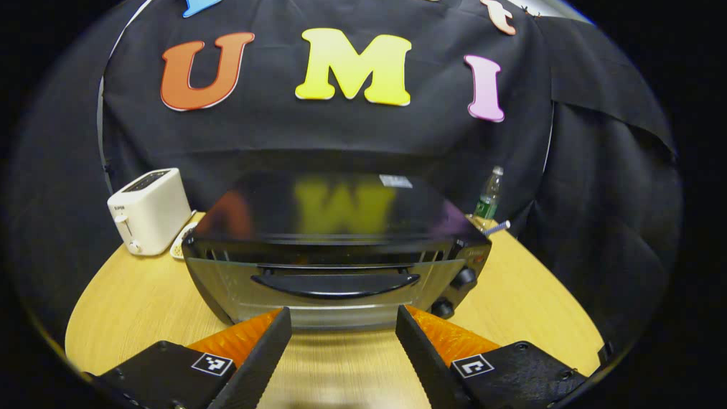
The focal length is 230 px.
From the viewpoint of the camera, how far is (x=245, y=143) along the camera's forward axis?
0.554 m

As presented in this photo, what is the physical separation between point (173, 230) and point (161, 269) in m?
0.126

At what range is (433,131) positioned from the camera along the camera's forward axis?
2.146ft

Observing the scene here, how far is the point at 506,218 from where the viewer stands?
0.809 meters

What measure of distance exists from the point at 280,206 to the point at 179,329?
0.889 ft

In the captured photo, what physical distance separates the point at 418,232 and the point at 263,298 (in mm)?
171

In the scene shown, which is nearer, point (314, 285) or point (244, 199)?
point (314, 285)

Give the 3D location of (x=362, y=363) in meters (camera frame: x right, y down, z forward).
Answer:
(0.002, 0.223, 0.220)

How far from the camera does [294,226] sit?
0.650 feet

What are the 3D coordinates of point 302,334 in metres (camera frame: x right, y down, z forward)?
(-0.080, 0.197, 0.252)

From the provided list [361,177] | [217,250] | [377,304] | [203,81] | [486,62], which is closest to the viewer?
[217,250]

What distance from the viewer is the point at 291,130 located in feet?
1.897

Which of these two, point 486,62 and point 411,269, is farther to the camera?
point 486,62

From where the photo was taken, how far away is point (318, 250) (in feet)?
0.591

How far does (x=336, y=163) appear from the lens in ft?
2.092

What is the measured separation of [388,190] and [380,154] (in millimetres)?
380

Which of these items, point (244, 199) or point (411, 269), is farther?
point (244, 199)

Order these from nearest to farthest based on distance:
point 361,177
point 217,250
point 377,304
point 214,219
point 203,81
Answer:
point 217,250 → point 214,219 → point 377,304 → point 361,177 → point 203,81

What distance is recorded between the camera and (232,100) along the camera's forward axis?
0.497 meters

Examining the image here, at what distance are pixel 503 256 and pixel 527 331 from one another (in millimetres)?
228

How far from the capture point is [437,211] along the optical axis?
0.256 meters

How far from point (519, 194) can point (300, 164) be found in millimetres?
829

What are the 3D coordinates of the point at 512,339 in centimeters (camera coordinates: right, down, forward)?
(24.0, 23.3, 24.1)
